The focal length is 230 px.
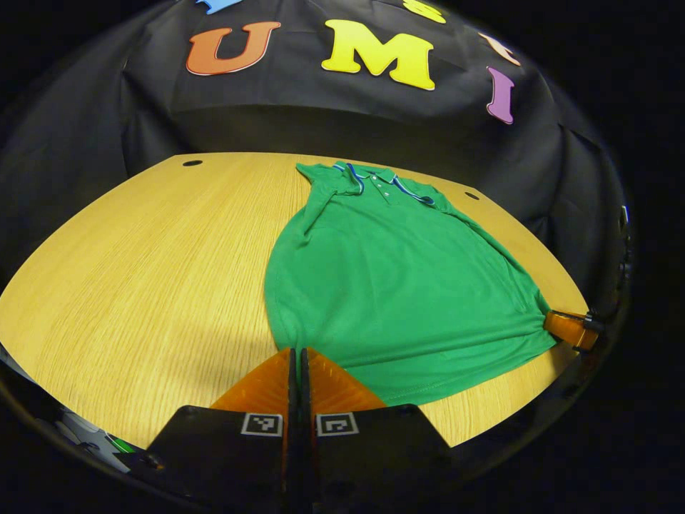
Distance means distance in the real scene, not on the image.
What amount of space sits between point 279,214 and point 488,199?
704mm

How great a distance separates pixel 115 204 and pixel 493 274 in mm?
621

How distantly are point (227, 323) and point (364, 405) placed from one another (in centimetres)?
12.3

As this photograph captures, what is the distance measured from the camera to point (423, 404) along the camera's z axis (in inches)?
5.08

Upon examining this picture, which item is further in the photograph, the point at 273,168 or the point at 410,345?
the point at 273,168

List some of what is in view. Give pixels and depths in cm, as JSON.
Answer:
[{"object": "green shirt", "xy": [396, 278], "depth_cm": 22.8}, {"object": "collar", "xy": [385, 178], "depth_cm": 47.3}, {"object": "wooden worktop", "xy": [147, 265], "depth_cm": 17.1}]

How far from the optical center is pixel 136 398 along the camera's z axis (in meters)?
0.076

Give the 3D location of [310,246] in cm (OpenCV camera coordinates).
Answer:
(-3.5, -1.3, 24.5)

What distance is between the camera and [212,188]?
33.0cm

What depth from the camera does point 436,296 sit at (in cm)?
21.8

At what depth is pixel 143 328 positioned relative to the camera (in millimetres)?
121

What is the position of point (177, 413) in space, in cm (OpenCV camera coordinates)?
(-5.8, 6.8, 4.9)

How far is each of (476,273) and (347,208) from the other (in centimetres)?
20.9

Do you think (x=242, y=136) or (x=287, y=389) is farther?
(x=242, y=136)

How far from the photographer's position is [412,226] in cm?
32.6

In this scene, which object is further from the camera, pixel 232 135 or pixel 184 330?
pixel 232 135

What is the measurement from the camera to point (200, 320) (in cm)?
14.6

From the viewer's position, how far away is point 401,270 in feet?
0.785
